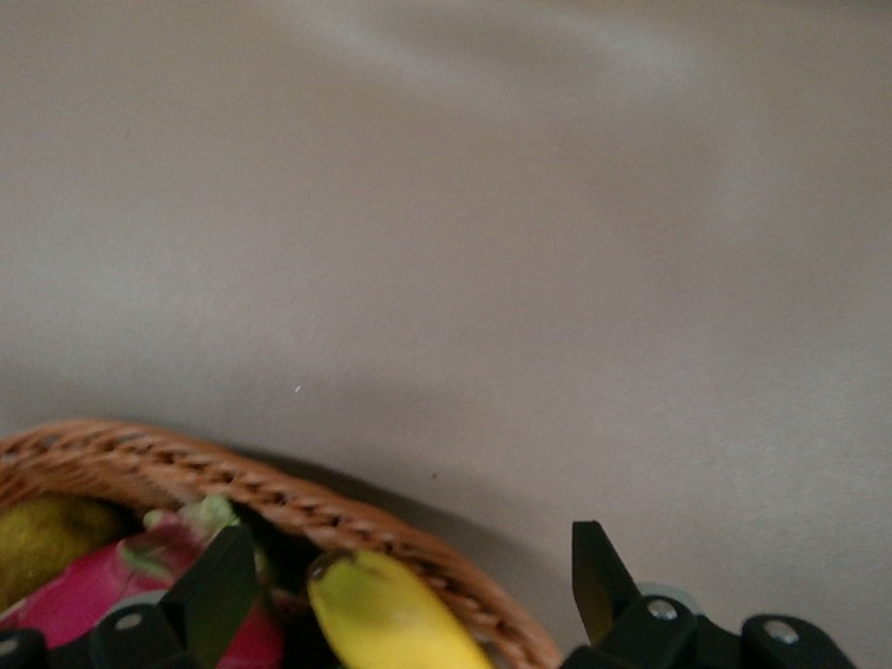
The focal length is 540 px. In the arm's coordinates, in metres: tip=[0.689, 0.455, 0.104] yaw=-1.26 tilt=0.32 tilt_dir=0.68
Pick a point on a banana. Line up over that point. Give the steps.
Banana: at (382, 619)
Where the gripper would land: (450, 496)
Offset right in the picture: about -0.011 m
Offset up in the picture: about -0.027 m
Picture right, in the arm's axes = (cos(yaw), sin(yaw)) = (cos(-1.26), sin(-1.26)) = (0.306, -0.952)
Picture up, in the arm's axes = (-sin(yaw), cos(yaw)) = (0.952, 0.306)
Move = offset right * picture right + offset up * picture up = -0.011 * (0.306, -0.952) + (-0.027) * (0.952, 0.306) = (-0.029, 0.002) m
Target = tip + move = (0.689, 0.455) + (-0.029, 0.002) = (0.660, 0.457) m
Distance to move = sqrt((-0.029)^2 + 0.002^2) = 0.029 m
Lined up before moving (within 0.02 m)? 0.029 >= 0.02, so no
